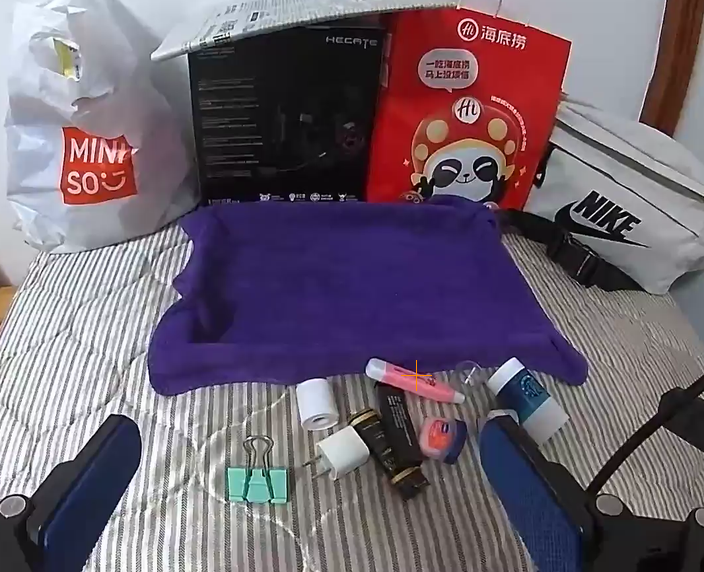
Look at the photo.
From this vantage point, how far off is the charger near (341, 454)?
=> about 26.3 cm
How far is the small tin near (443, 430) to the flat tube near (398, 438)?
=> about 3.6 cm
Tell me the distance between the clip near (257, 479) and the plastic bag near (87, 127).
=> about 33.6 cm
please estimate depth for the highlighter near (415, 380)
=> about 32.1 cm
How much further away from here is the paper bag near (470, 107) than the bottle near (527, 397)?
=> about 12.9 cm
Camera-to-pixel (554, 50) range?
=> about 38.8 cm
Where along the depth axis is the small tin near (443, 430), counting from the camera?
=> about 28.9 cm
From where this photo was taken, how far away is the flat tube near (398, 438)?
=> about 28.2 cm
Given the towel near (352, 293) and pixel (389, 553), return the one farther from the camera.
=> the towel near (352, 293)
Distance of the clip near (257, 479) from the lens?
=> about 25.9 cm
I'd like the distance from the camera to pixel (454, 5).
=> about 28.7 cm
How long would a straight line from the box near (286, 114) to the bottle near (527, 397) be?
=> about 37.5 cm
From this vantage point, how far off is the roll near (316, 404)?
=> about 28.8 cm
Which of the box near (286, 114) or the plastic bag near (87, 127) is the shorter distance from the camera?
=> the plastic bag
